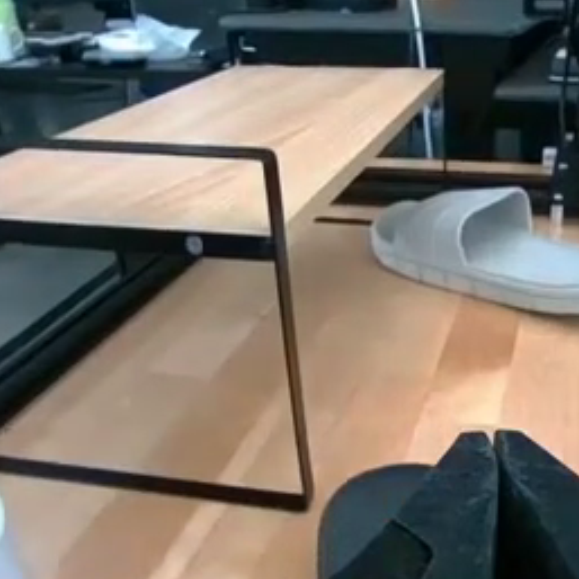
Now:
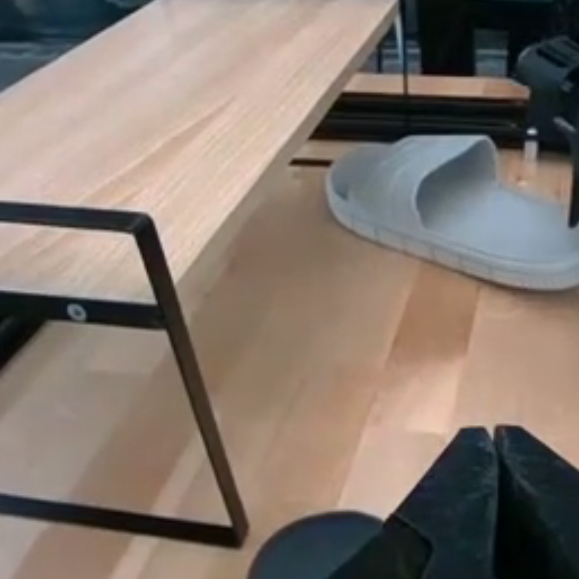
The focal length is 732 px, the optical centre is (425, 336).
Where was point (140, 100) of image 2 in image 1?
[227, 124]
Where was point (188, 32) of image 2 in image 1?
[260, 88]
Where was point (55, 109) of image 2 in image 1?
[151, 128]
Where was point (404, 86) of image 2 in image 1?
[436, 166]
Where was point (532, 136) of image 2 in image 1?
[558, 201]
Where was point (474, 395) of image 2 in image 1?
[520, 396]
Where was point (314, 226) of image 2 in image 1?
[359, 268]
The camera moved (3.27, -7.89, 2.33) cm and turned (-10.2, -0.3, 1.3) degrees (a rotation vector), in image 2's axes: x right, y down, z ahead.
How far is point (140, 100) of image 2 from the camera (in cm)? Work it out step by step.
Same point in image 1: (227, 124)
Lens distortion: small
Without the rotation = (227, 124) rotated by (10.2, 0.3, -1.3) degrees = (211, -21)
Parallax in y = -21 - 100 = -121 px
Pixels from centre = -21 - 336 = -357 px
Depth = (focal length * move down - pixels from centre * move ahead) / parallax = (732 * (-7.89) - (-357) * 2.33) / (-121) = (-5775.48 - (-831.81)) / (-121) = -4943.67 / (-121) = 40.9 cm
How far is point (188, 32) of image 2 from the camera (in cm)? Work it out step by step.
Same point in image 1: (260, 88)
Lens distortion: small
Without the rotation = (260, 88) rotated by (10.2, 0.3, -1.3) degrees = (243, -64)
Parallax in y = -64 - 32 = -96 px
Pixels from centre = -64 - 336 = -400 px
Depth = (focal length * move down - pixels from centre * move ahead) / parallax = (732 * (-7.89) - (-400) * 2.33) / (-96) = (-5775.48 - (-932)) / (-96) = -4843.48 / (-96) = 50.5 cm
